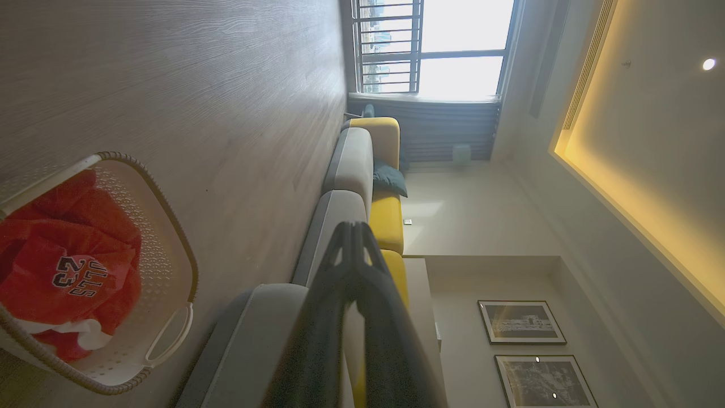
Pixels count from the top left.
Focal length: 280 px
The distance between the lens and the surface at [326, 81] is 2407 millimetres.
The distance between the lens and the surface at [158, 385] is 590 millimetres.
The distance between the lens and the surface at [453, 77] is 4133 millimetres.
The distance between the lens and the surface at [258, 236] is 1087 millimetres.
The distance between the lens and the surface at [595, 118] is 2909 millimetres.
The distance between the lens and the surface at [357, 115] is 3537 millimetres.
